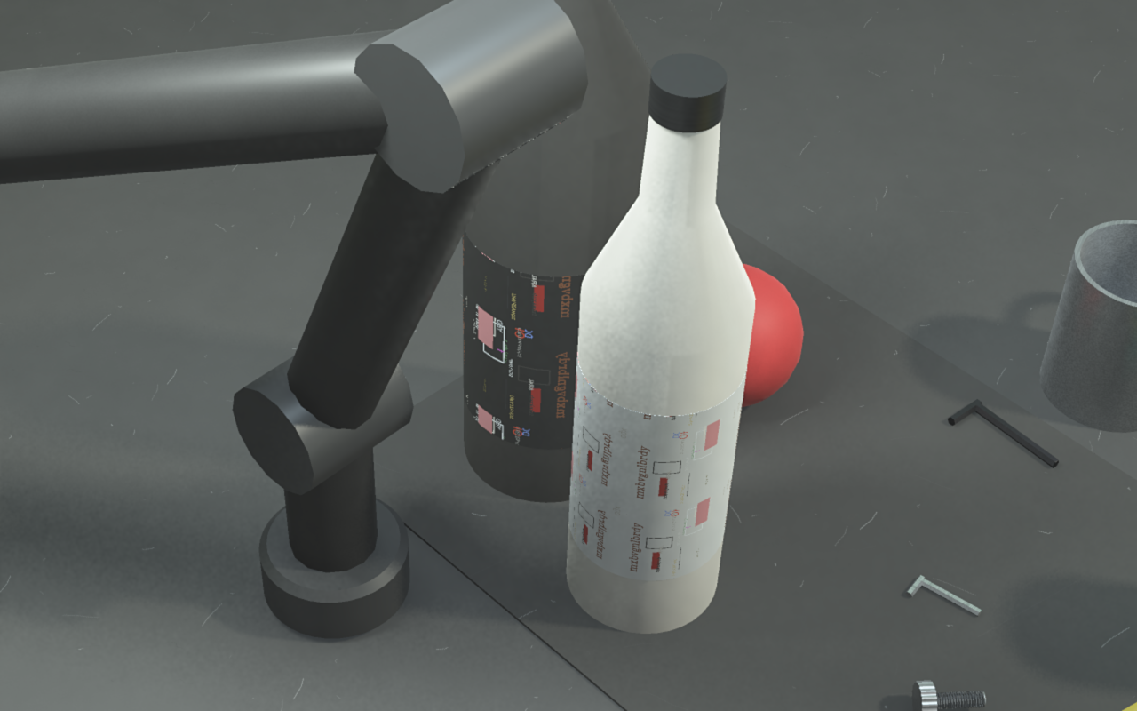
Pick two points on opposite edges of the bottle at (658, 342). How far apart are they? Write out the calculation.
True size: about 7.4 cm
Opposite edges: (579, 338), (749, 348)
Size in the image = sqrt((749 - 579)^2 + (348 - 338)^2) = 170 px
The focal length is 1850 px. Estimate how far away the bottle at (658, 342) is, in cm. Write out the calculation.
Distance = focal length * true size / size in the image = 1850 * 7.4 / 170 = 80.5 cm
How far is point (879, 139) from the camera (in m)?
1.212
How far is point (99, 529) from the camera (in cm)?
94.4
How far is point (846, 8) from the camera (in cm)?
132.7
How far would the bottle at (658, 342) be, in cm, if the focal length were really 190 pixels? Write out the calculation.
Distance = focal length * true size / size in the image = 190 * 7.4 / 170 = 8.3 cm
